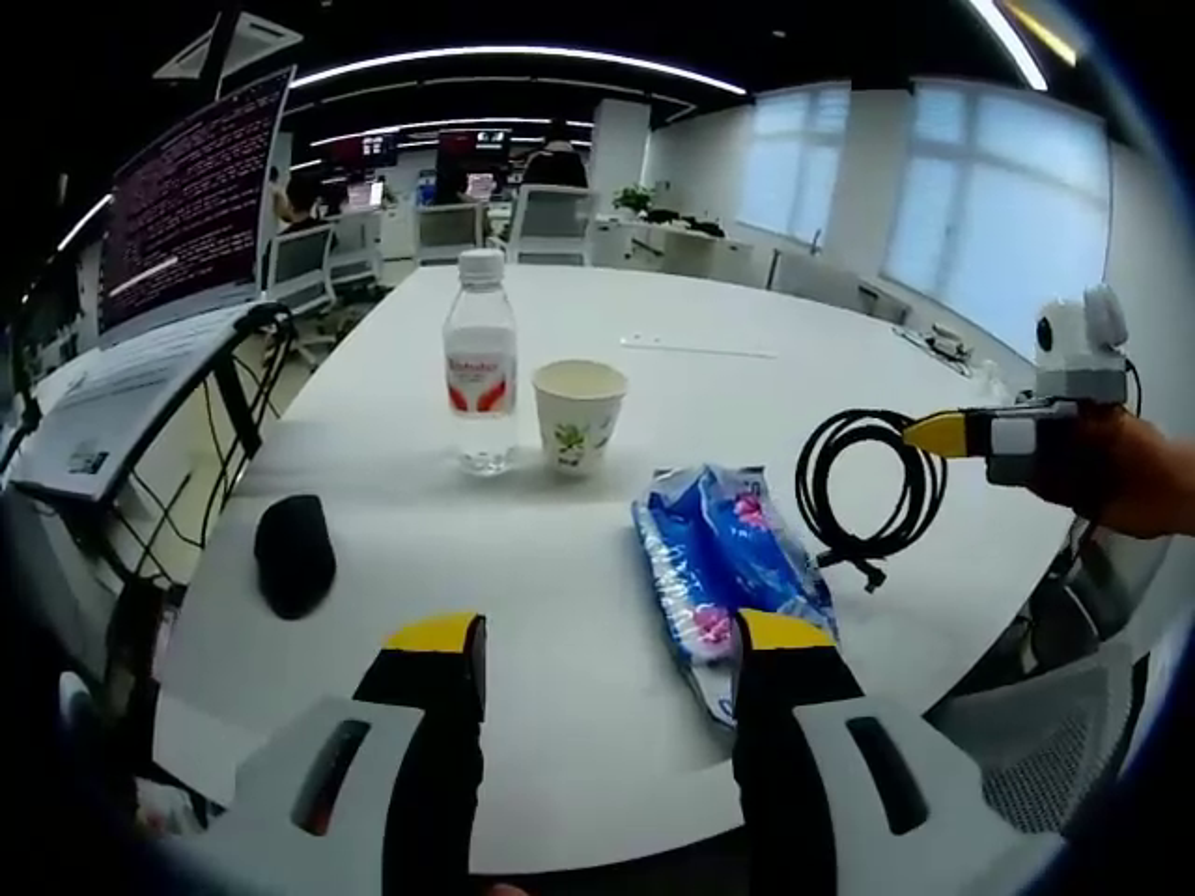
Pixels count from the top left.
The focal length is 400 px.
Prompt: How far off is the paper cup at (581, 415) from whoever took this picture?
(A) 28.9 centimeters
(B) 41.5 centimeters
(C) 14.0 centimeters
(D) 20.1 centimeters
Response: A

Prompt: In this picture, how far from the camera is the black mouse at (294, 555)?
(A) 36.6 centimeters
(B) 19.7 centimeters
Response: B

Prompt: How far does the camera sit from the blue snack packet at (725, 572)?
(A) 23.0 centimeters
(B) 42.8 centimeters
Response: A

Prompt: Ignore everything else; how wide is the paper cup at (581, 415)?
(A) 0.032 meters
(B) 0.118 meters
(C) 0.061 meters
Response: C

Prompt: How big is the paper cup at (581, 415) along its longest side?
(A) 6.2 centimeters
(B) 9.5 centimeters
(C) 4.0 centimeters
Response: B

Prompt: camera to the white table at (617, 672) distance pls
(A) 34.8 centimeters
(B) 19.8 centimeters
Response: B

